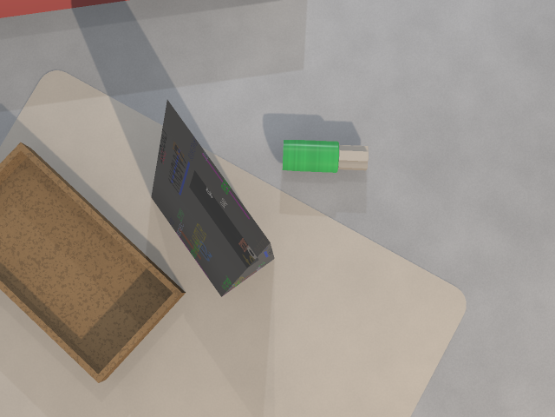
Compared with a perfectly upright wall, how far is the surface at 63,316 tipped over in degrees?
90
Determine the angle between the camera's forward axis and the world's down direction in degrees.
6
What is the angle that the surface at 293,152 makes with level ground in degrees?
2
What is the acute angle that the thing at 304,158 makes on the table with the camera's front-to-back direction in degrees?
83
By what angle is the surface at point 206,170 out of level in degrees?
75
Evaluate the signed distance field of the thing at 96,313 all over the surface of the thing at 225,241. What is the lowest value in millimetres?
13
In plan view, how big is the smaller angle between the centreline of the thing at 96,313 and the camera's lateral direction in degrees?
42
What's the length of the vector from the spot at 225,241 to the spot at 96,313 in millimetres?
105
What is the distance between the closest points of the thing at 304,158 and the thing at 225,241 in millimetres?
30
